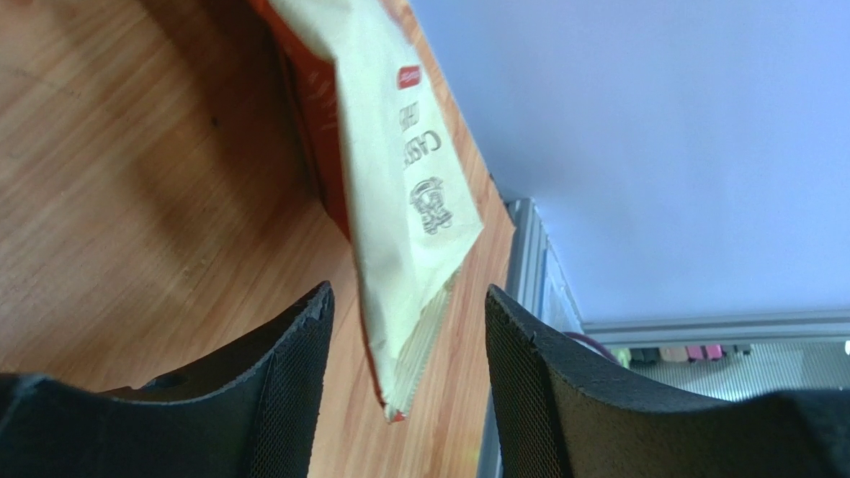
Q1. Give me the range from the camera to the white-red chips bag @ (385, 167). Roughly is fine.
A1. 6 inches

